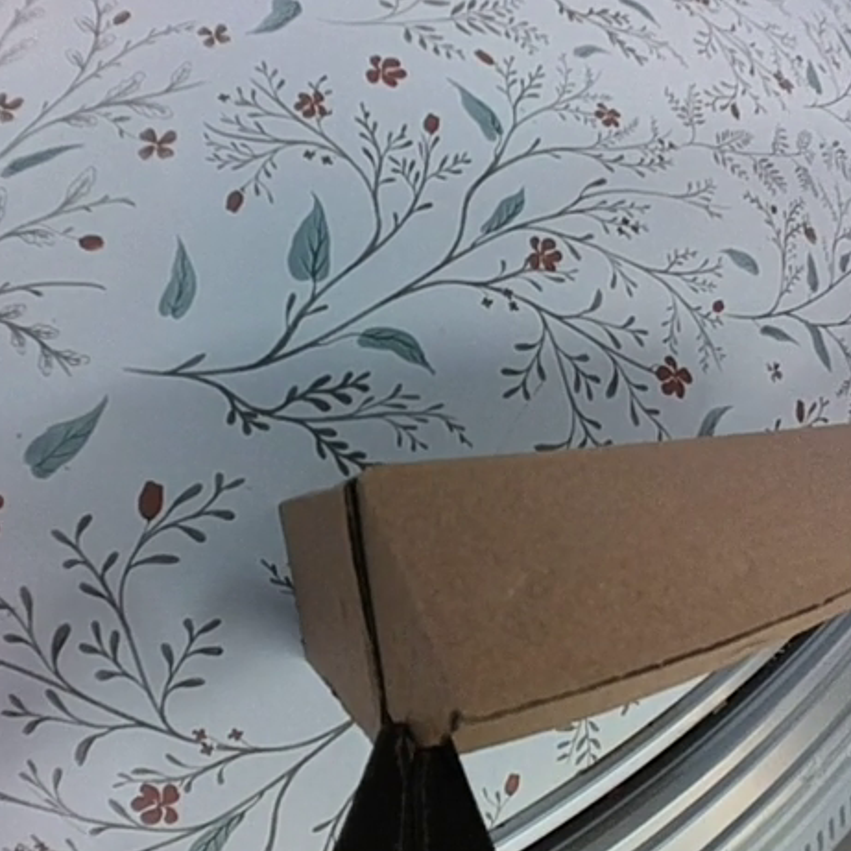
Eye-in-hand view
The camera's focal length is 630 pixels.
[request] how far r the fingers from the cardboard at <514, 597>
[reply] It's 1.3 in.
